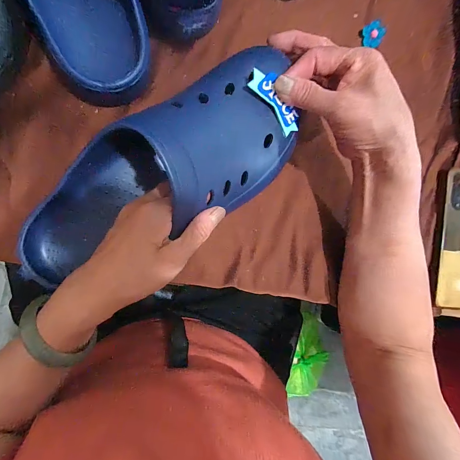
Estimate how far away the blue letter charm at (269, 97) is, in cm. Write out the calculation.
Endpoints: (252, 70), (298, 130)
Physical size ≈ 6.6 cm
Size in the image = sqrt((298 - 252)^2 + (130 - 70)^2) = 76 px
Focal length ≈ 270 px
Depth = focal length * physical size / size in the image = 270 * 6.6 / 76 = 23.4 cm
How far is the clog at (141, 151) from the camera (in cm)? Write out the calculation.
Endpoints: (20, 267), (297, 113)
Physical size ≈ 26.5 cm
Size in the image = sqrt((297 - 20)^2 + (267 - 113)^2) = 317 px
Depth = focal length * physical size / size in the image = 270 * 26.5 / 317 = 22.6 cm
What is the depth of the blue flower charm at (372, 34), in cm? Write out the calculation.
Endpoints: (375, 19), (375, 48)
Physical size ≈ 3.3 cm
Size in the image = 48 - 19 = 29 px
Depth = focal length * physical size / size in the image = 270 * 3.3 / 29 = 30.7 cm
